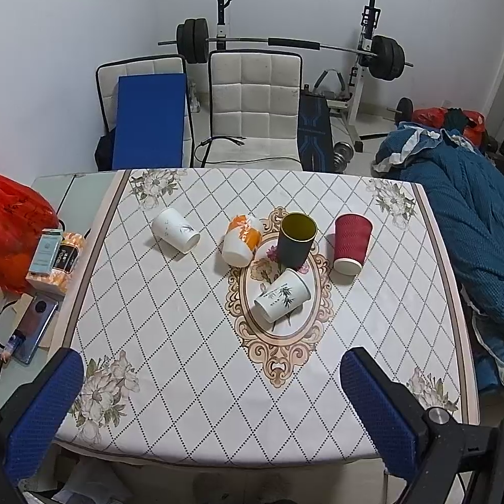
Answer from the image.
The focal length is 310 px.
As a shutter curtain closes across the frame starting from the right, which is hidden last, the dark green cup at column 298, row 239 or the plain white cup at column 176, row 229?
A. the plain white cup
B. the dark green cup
A. the plain white cup
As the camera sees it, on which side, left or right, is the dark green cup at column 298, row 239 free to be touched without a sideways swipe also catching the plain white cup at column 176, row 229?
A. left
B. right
B. right
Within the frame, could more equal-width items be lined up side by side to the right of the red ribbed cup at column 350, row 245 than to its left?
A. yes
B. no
B. no
